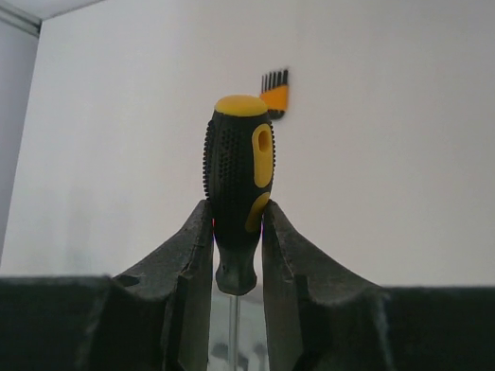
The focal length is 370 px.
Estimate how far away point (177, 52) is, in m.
0.531
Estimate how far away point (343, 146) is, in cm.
38.7
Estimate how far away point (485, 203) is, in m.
0.315
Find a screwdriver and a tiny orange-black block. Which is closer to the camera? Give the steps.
Screwdriver: at (240, 166), depth ≈ 12.0 cm
Tiny orange-black block: at (274, 92), depth ≈ 43.2 cm
Comparison: 12.0 < 43.2
Closer to the camera: screwdriver
